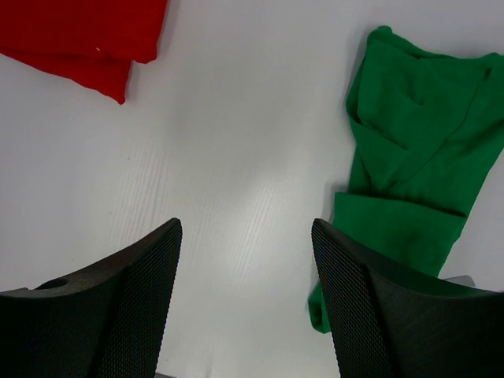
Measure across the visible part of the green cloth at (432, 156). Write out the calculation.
True size ≈ 16.7 cm
Edges: (354, 137), (488, 170)
Size in the image = √((488 − 354)² + (170 − 137)²) = 138 px
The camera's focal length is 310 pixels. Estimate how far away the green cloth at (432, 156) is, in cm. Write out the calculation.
Distance from the camera = focal length × true size / size in the image = 310 × 16.7 / 138 = 37.5 cm
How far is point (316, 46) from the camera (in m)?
0.361
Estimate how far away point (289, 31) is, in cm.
35.8
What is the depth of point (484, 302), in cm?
4.3
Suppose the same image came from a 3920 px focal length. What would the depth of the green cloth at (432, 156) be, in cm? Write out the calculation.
Distance from the camera = focal length × true size / size in the image = 3920 × 16.7 / 138 = 474.4 cm
